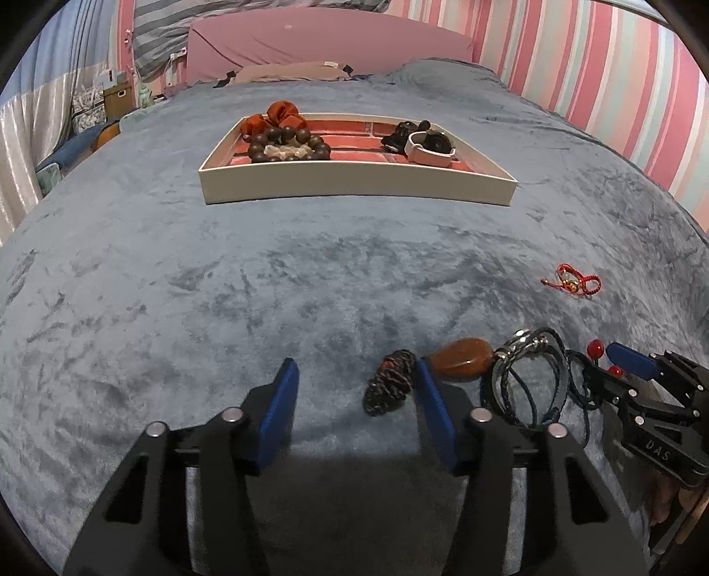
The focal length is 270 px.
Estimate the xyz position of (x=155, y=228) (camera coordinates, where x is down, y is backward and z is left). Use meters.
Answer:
(-0.054, -0.186, 0.173)

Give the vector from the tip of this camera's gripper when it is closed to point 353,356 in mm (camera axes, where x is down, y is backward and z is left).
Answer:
(-3, -1, 1)

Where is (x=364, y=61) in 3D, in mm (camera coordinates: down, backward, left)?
(-1479, -1299, -60)

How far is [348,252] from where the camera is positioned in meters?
0.181

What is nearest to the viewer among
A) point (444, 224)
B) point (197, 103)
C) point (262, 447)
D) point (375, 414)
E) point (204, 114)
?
point (262, 447)

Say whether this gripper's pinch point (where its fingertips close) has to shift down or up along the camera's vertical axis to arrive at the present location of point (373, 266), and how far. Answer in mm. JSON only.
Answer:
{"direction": "up", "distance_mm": 50}

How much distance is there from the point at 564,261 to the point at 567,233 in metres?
0.079

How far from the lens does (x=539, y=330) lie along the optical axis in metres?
0.142

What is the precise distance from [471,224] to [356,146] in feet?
0.683

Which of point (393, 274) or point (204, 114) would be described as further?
point (204, 114)

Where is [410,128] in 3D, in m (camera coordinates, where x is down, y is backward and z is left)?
(-0.245, -0.354, -0.082)

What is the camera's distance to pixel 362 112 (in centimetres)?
53.2

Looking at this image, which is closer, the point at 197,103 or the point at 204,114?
the point at 204,114

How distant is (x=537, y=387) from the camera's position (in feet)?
0.414

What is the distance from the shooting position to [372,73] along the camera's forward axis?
1.361 m

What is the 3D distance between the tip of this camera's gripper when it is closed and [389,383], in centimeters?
2.4

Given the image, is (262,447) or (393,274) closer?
(262,447)

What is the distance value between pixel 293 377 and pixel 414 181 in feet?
0.681

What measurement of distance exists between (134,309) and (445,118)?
808 mm

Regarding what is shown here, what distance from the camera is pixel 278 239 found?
185 millimetres

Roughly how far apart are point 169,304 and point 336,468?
130mm

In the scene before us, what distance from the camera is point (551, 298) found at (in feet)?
0.585

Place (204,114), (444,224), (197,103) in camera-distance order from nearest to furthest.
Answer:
(444,224), (204,114), (197,103)

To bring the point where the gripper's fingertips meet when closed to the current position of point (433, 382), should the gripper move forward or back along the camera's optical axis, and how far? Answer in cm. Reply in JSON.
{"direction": "back", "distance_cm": 3.9}

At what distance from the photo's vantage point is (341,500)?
0.086m

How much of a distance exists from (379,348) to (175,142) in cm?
49.8

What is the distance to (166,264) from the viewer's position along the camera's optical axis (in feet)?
0.522
